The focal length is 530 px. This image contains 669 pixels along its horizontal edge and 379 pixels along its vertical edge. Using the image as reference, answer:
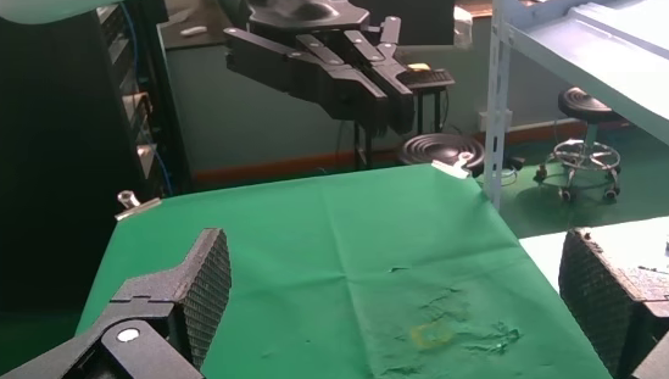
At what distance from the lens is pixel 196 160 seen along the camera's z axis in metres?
2.425

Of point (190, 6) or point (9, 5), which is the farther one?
point (190, 6)

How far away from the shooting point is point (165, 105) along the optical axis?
7.044ft

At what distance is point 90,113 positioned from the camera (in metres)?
1.639

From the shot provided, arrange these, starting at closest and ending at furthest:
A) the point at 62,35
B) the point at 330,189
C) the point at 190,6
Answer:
the point at 330,189
the point at 62,35
the point at 190,6

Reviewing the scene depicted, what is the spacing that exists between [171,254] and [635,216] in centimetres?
198.9

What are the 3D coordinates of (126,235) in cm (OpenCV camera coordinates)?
(-31.1, 7.0, 81.2)

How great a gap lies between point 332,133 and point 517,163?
2.861ft

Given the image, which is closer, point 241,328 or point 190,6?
point 241,328

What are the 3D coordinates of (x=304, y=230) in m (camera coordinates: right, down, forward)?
(-0.044, 0.062, 0.789)

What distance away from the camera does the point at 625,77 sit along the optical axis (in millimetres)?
519

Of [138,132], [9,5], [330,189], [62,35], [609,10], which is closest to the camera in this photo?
[9,5]

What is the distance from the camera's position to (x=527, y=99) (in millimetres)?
2625

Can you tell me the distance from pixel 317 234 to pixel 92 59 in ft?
3.696

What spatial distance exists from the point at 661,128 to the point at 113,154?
1.594 meters

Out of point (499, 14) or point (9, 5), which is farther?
point (499, 14)

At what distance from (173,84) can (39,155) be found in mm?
716

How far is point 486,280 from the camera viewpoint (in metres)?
0.661

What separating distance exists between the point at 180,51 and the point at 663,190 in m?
2.140

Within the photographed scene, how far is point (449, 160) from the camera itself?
1.645 metres

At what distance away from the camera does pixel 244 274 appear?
0.707 meters

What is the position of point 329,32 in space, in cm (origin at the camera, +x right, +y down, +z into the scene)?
(-0.3, -9.8, 33.7)

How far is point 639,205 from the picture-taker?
2.169 meters
